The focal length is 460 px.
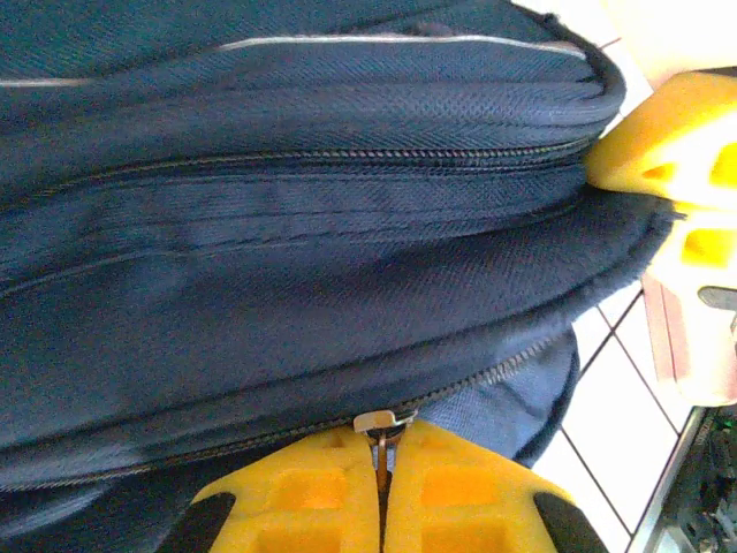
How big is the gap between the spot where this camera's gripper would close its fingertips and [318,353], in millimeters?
25

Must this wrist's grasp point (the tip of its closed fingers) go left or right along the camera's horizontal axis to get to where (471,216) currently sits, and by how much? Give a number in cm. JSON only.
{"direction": "right", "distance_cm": 2.2}

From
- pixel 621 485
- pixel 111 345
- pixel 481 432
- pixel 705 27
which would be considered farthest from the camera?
pixel 705 27

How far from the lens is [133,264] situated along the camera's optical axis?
0.278ft

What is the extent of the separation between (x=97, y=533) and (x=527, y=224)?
110mm

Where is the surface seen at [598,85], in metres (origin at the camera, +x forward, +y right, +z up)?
(0.103, 0.053, 0.044)

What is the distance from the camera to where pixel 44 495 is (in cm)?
8.4

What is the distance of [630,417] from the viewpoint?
0.331 m

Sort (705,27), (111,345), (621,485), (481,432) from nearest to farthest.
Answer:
(111,345) → (481,432) → (621,485) → (705,27)

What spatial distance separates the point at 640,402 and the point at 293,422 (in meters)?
0.348

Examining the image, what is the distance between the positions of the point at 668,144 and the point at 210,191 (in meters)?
0.098

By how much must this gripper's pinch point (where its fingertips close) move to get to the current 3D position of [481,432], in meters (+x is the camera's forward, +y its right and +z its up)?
(0.016, 0.027, -0.003)

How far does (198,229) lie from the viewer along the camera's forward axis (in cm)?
8.6

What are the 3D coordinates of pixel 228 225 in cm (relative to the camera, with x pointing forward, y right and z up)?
(8.7, -2.6, 1.0)

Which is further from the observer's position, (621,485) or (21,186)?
(621,485)

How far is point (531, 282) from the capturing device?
0.298ft

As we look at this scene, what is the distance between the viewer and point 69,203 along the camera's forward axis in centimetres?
8.3

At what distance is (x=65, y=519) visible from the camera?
8.6 cm

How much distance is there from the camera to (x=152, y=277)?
8.5cm

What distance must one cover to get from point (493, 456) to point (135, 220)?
76 millimetres

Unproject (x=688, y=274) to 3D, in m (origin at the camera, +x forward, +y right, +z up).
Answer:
(0.113, 0.080, 0.001)

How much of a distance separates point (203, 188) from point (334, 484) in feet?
0.187

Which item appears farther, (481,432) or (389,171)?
(481,432)

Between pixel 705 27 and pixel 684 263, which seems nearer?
pixel 684 263

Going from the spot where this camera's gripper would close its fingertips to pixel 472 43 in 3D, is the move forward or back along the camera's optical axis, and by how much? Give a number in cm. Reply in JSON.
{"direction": "forward", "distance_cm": 4.3}

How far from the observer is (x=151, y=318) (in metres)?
0.082

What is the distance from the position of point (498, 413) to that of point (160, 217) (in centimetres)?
8.9
